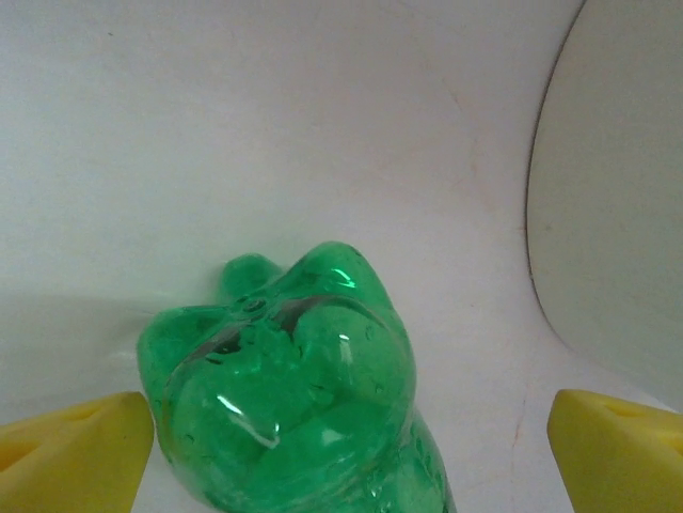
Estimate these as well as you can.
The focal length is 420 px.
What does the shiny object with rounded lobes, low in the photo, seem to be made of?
Clear, tinted plastic
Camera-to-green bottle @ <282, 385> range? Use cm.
About 8.1 cm.
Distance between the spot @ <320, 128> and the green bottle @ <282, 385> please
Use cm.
About 7.6 cm.
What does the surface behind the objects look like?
It is a pale, whitish surface with a few faint reddish-brown marks.
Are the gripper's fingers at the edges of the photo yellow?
Yes, they are
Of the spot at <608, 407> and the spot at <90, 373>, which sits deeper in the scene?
The spot at <90, 373>.
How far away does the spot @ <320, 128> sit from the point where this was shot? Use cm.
About 12.4 cm.
